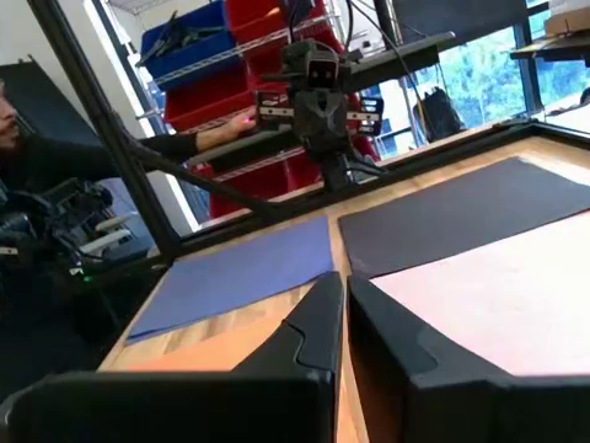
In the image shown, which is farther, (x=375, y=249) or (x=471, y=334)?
(x=375, y=249)

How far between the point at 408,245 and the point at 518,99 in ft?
8.623

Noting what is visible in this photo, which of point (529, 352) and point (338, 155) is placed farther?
point (338, 155)

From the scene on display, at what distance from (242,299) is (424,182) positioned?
0.376m

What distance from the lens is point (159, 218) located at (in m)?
0.761

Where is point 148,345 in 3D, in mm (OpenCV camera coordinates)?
(-185, 156, 506)

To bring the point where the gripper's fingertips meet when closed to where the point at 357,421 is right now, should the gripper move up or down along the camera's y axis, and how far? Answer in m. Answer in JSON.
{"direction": "down", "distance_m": 0.127}

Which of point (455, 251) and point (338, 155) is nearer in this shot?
point (455, 251)

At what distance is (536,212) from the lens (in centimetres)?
46.4

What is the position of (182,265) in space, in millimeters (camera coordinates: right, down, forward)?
(-207, 81, 741)

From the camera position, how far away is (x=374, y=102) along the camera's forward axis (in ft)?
2.026

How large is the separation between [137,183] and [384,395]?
73.4 centimetres

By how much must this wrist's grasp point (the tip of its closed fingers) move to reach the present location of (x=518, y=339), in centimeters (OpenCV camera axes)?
(16.0, 7.3, 19.3)

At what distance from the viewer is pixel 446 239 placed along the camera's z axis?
1.581 ft

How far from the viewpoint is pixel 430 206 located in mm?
585

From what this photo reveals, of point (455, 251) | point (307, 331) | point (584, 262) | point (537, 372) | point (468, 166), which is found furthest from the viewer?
point (468, 166)

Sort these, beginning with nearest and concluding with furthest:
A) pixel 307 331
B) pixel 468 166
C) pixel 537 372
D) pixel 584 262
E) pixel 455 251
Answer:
pixel 307 331 → pixel 537 372 → pixel 584 262 → pixel 455 251 → pixel 468 166

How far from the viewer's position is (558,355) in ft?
0.904

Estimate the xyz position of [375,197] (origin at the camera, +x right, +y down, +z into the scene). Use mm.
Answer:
(143, -42, 698)

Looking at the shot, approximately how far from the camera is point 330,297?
0.087 metres

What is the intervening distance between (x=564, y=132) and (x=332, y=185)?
0.403m

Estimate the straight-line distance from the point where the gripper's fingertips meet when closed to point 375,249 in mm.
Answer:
426

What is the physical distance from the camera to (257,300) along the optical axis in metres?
0.510

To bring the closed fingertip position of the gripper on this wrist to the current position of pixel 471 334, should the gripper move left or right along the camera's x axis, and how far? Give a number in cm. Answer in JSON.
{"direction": "right", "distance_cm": 13.3}

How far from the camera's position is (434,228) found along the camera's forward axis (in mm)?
520

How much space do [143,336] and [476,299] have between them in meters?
0.418
